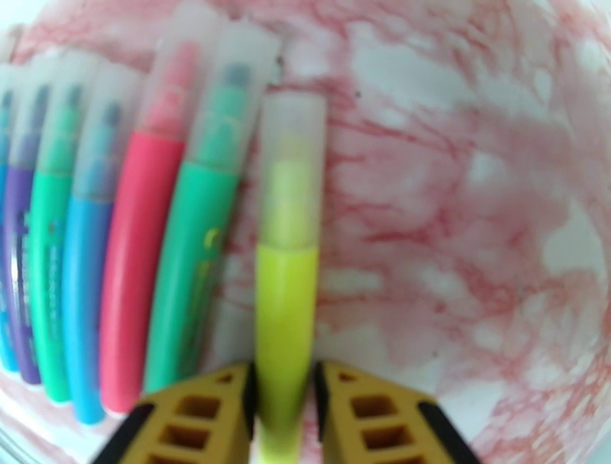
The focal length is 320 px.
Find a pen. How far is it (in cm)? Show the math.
Pixel: (208, 176)
Edge pixels: (171, 200), (230, 216)
Size in the image = sqrt((230 - 171)**2 + (216 - 200)**2) = 61 px
Physical size ~ 1.5 cm
Depth = focal length * physical size / size in the image = 320 * 1.5 / 61 = 7.9 cm
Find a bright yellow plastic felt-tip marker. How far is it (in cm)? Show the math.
Pixel: (293, 118)
Edge pixels: (256, 277), (316, 278)
Size in the image = sqrt((316 - 256)**2 + (278 - 277)**2) = 60 px
Physical size ~ 1.5 cm
Depth = focal length * physical size / size in the image = 320 * 1.5 / 60 = 8.0 cm
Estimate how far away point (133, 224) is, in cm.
7.3
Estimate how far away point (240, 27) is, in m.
0.075
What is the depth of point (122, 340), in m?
0.079
